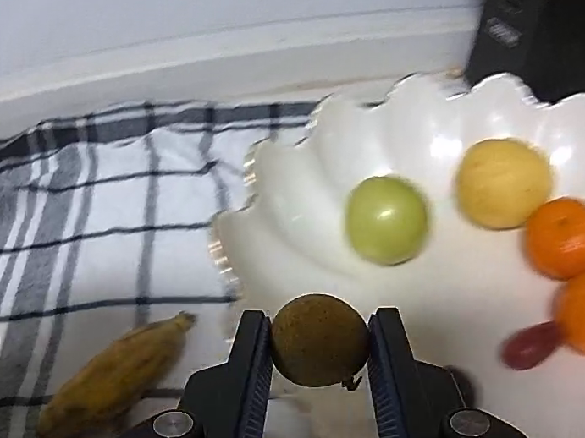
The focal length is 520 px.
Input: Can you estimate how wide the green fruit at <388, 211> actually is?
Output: From the image, the width of the green fruit at <388, 211> is estimated at 4.5 centimeters.
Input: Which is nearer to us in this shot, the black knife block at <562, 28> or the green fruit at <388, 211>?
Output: Of the green fruit at <388, 211> and the black knife block at <562, 28>, the one nearer the lens is the green fruit.
